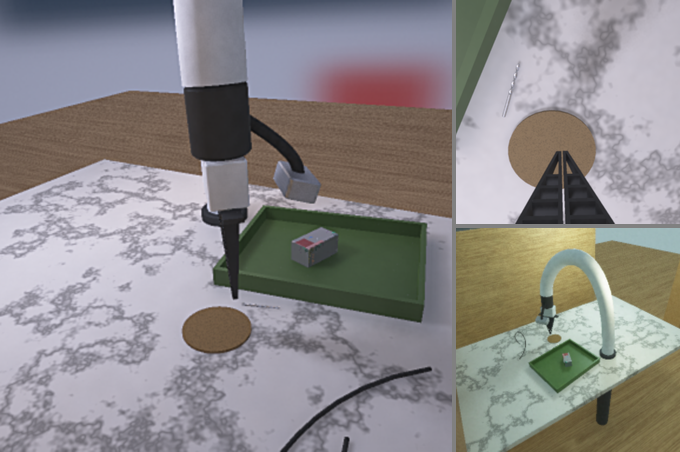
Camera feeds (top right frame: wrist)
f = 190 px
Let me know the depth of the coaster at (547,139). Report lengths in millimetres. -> About 190 millimetres.
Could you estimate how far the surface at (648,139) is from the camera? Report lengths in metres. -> Roughly 0.202 metres from the viewpoint.
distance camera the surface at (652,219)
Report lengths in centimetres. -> Looks like 23.2 centimetres.
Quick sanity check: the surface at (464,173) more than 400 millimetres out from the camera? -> No
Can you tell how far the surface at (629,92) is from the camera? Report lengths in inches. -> Roughly 7.3 inches.
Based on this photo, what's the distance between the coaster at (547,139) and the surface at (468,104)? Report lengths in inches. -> About 3.2 inches, straight-line.
